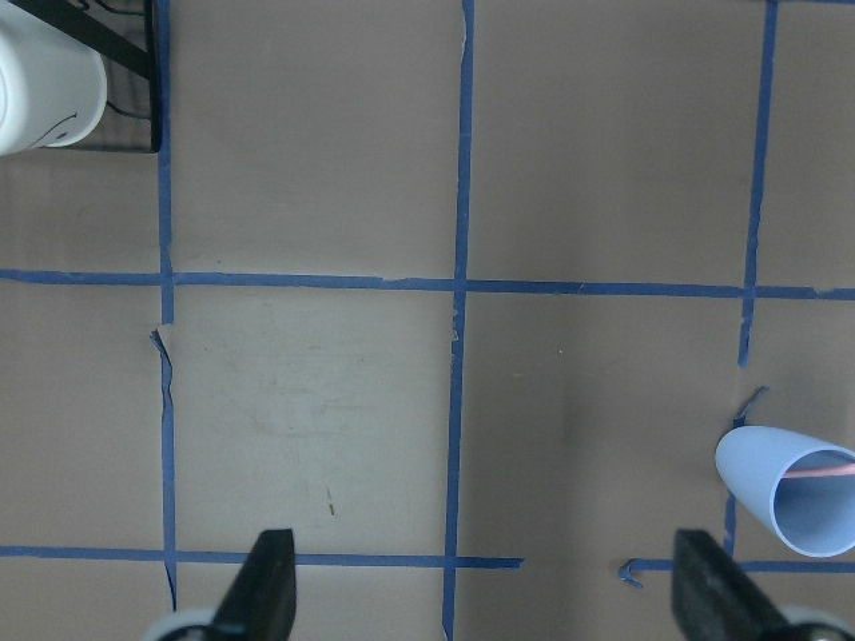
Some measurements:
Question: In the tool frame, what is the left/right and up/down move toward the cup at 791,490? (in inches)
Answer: 10.9 inches right; 4.6 inches down.

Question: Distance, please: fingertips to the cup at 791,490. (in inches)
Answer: 17.5 inches.

